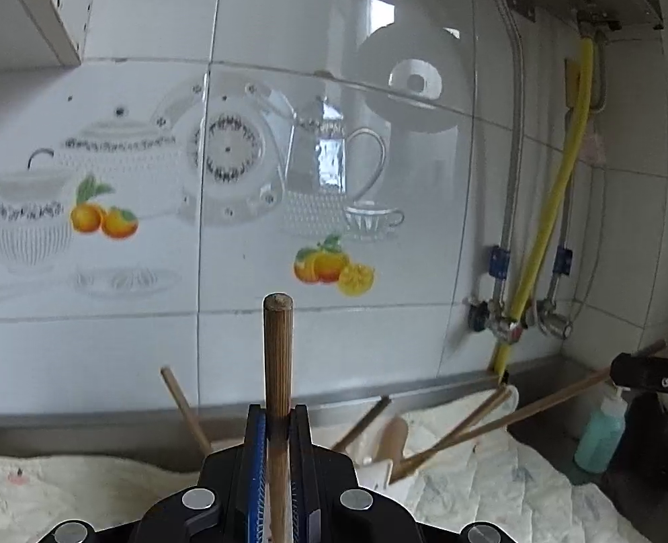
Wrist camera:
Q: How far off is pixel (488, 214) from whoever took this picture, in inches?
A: Roughly 21 inches.
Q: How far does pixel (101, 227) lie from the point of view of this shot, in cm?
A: Roughly 34 centimeters.
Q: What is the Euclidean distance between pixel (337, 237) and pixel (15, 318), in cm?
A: Roughly 35 centimeters.
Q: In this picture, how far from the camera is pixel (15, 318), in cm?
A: Roughly 32 centimeters.
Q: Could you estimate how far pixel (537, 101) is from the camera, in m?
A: Roughly 0.55 meters.
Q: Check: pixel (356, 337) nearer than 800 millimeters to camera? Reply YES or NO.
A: YES.
